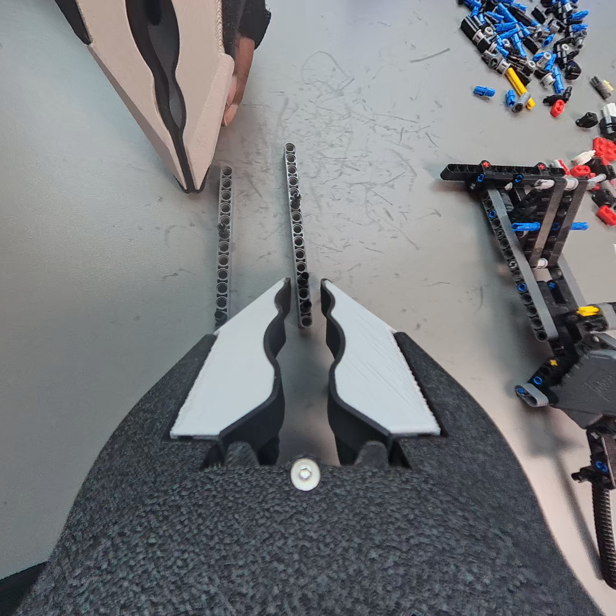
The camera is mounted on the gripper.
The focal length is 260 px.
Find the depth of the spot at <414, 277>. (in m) 0.172 m
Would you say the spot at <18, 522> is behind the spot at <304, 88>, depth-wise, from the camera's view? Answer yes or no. no
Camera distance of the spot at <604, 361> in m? 0.135 m
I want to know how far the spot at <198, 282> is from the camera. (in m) 0.147 m
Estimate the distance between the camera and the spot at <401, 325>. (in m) 0.163 m
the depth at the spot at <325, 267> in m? 0.162 m
